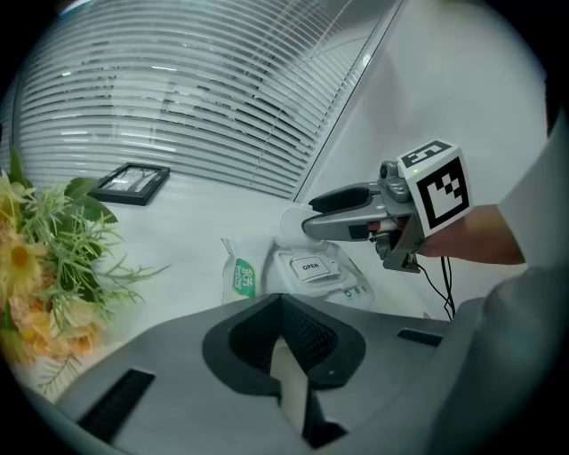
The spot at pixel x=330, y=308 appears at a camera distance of 7.5 centimeters.
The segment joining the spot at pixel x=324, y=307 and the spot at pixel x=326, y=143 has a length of 48.8 centimeters.
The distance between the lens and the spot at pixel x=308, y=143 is 39.2 centimeters.
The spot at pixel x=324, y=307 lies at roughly 7.8 centimeters from the camera.
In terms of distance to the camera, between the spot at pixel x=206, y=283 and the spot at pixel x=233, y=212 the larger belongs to the spot at pixel x=233, y=212.
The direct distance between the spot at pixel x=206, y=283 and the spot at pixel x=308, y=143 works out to 46.0 centimeters.
